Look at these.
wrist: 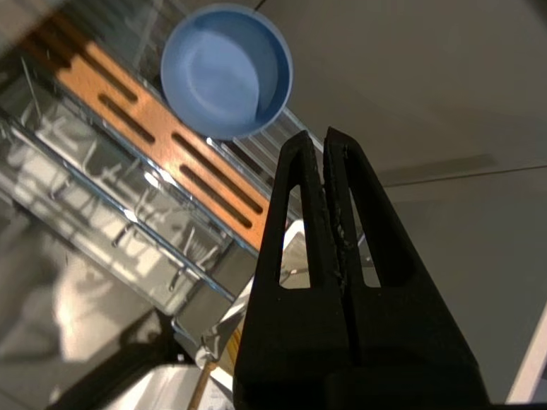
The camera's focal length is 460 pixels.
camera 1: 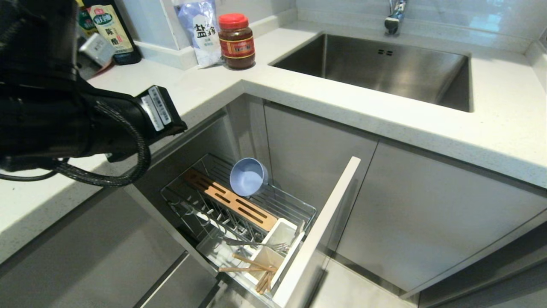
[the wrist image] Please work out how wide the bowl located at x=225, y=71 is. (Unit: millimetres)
Around 124 mm
